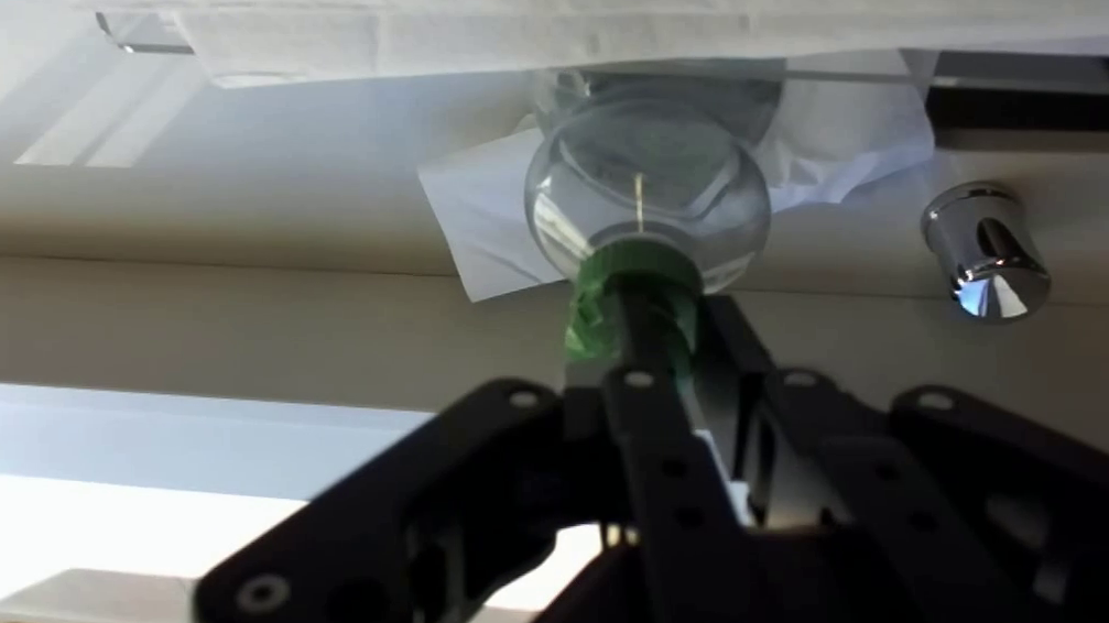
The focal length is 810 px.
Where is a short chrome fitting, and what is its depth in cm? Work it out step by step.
Location: (992, 254)
Endpoints: (959, 184), (1011, 320)
Size in the image = √((1011 - 959)² + (320 - 184)²) = 146 px
Real size ≈ 7.0 cm
Distance from the camera = focal length × real size / size in the image = 810 × 7.0 / 146 = 38.8 cm
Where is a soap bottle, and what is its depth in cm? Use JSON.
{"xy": [645, 185], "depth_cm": 19.5}
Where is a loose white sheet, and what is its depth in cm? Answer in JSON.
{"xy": [488, 222], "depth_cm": 40.9}
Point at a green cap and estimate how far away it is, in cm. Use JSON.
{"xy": [634, 260], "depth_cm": 17.7}
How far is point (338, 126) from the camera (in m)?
0.423
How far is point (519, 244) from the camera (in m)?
0.412
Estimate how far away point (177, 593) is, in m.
0.637
